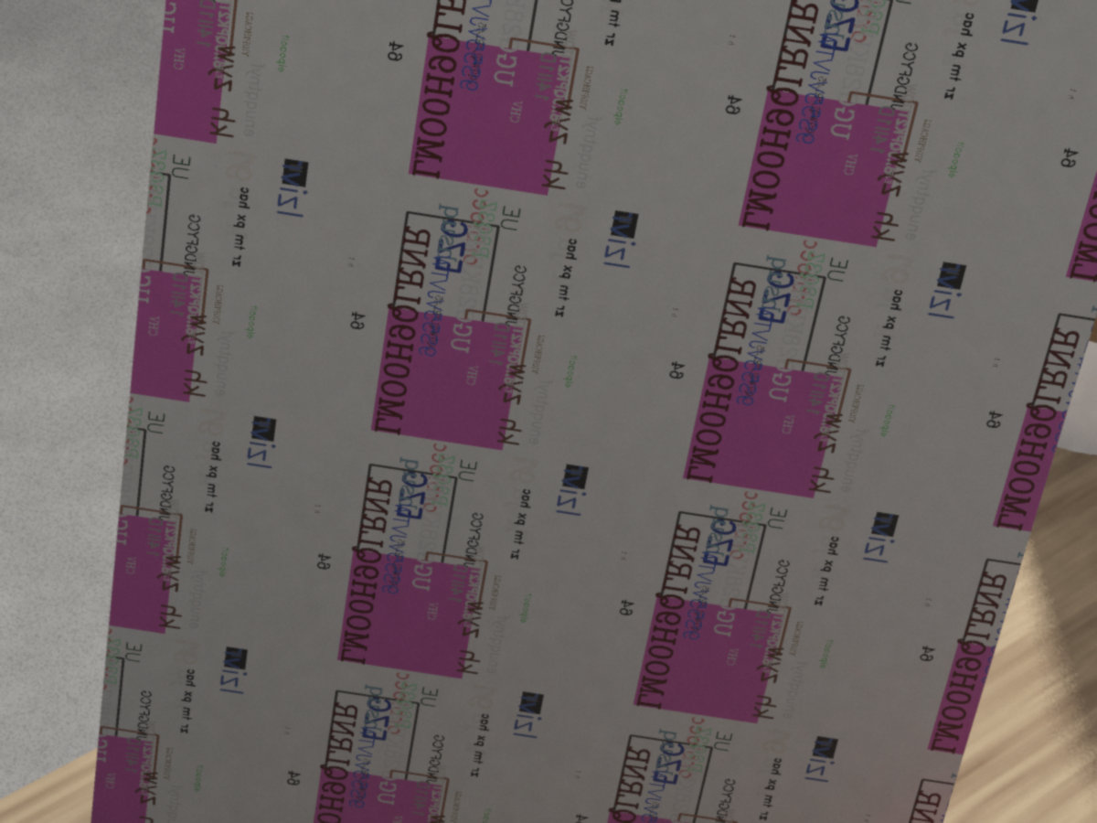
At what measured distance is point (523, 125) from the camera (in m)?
0.70

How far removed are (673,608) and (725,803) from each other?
0.193 feet

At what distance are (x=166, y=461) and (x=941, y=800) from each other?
0.623 ft

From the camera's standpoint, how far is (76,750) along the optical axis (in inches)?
77.32

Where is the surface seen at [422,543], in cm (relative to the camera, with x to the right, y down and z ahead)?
(-2.7, 2.8, 76.6)

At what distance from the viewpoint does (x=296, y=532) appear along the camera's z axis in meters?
0.77

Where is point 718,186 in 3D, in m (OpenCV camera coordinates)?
(0.033, -0.044, 0.704)

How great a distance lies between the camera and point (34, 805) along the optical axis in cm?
89.2

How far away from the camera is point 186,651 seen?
0.79 metres

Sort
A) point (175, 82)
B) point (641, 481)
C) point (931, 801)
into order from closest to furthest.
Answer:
1. point (175, 82)
2. point (641, 481)
3. point (931, 801)

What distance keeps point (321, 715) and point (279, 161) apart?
0.488ft

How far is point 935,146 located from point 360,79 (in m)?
0.11

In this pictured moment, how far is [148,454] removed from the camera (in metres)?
0.76

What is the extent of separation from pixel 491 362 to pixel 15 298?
1.56 metres

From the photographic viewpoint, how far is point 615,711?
0.79 meters

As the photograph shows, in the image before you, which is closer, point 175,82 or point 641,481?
point 175,82

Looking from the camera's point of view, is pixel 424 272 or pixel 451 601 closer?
pixel 424 272

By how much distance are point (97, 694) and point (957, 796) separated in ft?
3.67

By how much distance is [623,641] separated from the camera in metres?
0.78

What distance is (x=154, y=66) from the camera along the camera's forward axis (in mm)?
2482

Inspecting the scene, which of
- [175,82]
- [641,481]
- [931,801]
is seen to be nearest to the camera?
[175,82]

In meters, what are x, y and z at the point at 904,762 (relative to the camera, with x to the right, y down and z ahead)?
(0.079, 0.077, 0.796)

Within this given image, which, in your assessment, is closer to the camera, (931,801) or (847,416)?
(847,416)
